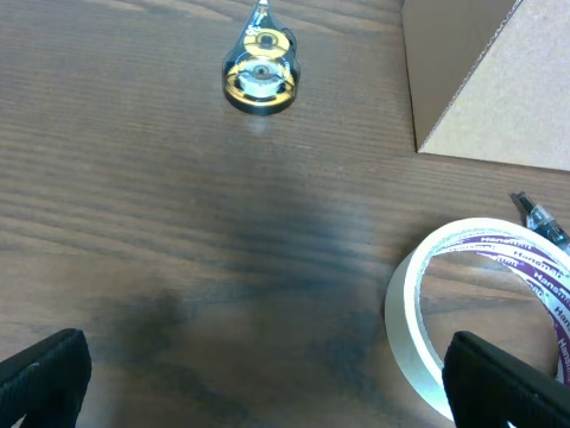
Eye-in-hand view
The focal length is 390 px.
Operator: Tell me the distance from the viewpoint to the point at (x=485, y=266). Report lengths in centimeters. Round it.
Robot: 20 centimeters
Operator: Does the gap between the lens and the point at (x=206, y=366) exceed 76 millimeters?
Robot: yes
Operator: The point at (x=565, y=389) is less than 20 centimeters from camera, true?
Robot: yes
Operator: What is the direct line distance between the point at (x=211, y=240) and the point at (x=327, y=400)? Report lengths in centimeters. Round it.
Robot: 9 centimeters
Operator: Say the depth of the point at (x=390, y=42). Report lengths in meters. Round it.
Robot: 0.27 meters
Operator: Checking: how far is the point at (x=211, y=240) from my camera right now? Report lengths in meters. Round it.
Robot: 0.19 meters
